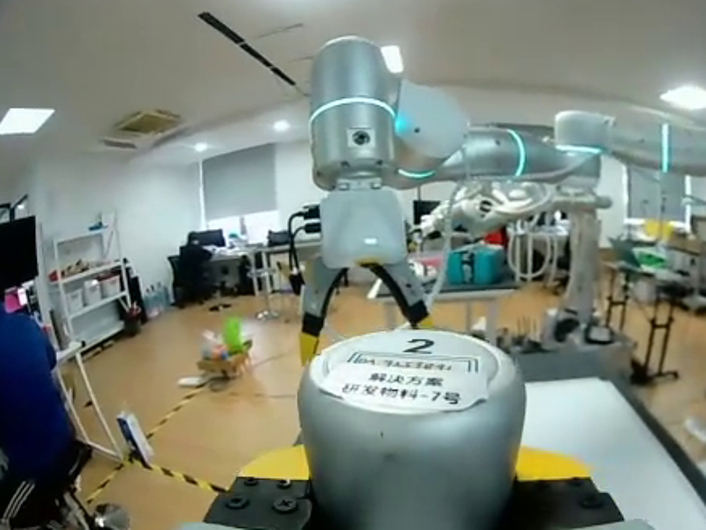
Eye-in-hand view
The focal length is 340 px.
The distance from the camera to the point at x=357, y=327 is 3.5 metres.
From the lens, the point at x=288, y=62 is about 2.8 metres away.
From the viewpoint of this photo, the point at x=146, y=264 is 4.7 metres away.
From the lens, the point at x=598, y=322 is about 2.0 metres away.
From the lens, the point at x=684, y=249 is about 2.5 metres away.
